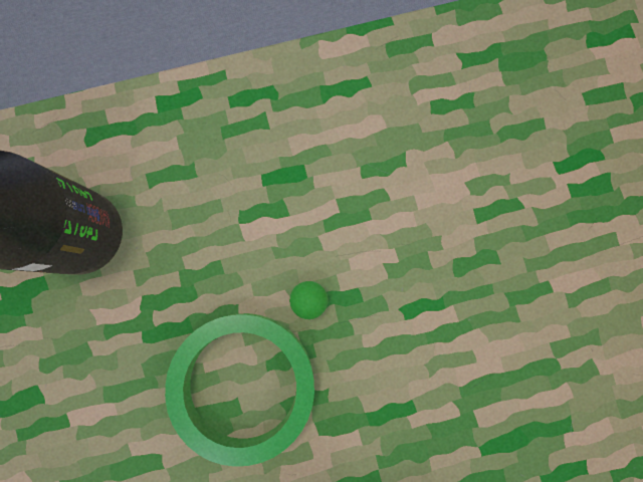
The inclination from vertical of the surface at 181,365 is 89°.
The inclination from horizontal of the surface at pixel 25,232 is 60°.
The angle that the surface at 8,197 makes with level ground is 60°.
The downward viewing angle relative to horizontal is 84°.
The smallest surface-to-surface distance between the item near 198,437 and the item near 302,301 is 0.5 inches.
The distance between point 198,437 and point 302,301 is 4.5 inches.
